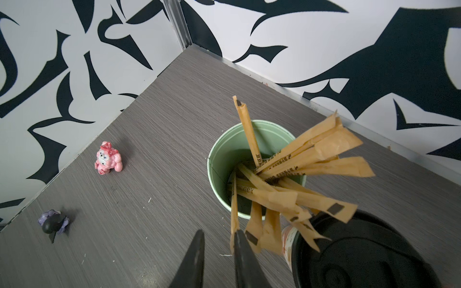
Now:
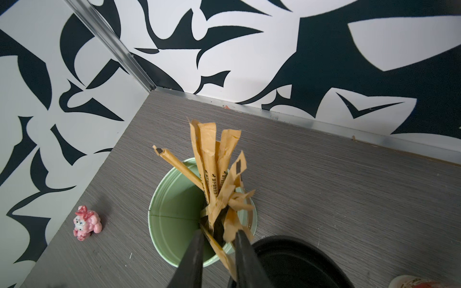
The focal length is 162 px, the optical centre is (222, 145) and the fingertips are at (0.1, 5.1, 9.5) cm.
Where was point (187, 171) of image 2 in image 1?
[251, 132]
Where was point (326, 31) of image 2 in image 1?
[421, 29]
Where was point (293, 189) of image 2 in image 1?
[322, 179]
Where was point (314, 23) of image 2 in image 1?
[412, 16]
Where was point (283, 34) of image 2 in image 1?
[371, 21]
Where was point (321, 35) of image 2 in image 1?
[411, 32]
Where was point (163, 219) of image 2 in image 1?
[212, 171]
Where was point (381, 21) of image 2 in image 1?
out of view
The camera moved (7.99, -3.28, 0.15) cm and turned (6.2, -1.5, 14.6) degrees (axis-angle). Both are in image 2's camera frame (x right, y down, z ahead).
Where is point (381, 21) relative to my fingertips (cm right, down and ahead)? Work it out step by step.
Match in image 1: out of view, so can't triangulate
Depth ≈ 17.8 cm
Right of the camera ≈ 17.6 cm
Down from the camera ≈ -12.8 cm
Offset = (right, down, depth) − fingertips = (17.6, -12.8, 17.8) − (0.1, 5.1, 9.5) = (17.5, -17.9, 8.3) cm
Would the fingertips close on that exact spot? no
